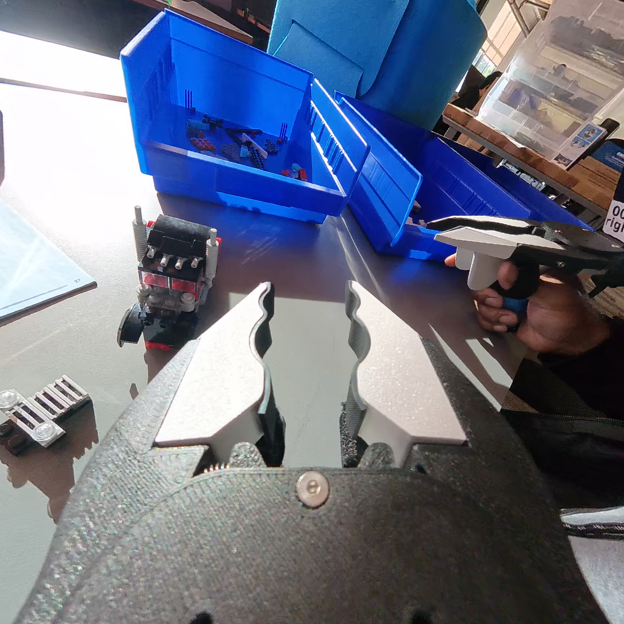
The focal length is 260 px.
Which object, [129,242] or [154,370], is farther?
[129,242]

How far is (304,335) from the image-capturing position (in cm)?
21.7

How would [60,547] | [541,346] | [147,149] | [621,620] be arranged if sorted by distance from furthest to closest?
1. [541,346]
2. [147,149]
3. [621,620]
4. [60,547]

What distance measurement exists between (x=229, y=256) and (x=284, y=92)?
364mm

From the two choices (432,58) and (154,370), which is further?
(432,58)

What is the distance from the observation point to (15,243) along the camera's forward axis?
17.7cm

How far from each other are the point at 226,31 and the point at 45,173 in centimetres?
209.8

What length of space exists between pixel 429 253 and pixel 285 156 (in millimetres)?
282

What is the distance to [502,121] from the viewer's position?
1226 mm

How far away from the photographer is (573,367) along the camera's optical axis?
276 mm

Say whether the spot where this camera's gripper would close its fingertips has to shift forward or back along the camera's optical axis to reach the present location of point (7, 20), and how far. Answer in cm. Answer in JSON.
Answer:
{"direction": "forward", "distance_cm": 109.6}

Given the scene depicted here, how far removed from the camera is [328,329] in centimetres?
23.1

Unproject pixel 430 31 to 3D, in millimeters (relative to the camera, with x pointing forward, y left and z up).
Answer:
(395, -179, 423)

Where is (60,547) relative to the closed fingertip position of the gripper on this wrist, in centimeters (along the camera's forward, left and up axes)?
(-10.6, 4.5, -5.8)

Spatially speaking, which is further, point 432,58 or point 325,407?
point 432,58

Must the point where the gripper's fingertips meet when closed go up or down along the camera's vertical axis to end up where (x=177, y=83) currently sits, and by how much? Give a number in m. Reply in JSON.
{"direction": "up", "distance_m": 0.326}

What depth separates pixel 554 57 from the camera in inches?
42.74

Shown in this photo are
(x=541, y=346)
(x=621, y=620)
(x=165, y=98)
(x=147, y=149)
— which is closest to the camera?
(x=621, y=620)

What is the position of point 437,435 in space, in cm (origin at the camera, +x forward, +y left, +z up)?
(6.3, -3.0, -3.0)

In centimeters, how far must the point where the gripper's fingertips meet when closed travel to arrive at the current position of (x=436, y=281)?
26.6

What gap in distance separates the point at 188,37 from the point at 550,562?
0.57m

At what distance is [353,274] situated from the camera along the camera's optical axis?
11.71 inches

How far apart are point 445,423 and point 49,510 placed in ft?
0.53

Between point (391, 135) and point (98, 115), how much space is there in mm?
453

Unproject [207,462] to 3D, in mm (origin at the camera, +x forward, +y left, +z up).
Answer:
(61, 24, -35)

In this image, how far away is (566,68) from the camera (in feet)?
3.52

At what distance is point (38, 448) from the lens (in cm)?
12.0
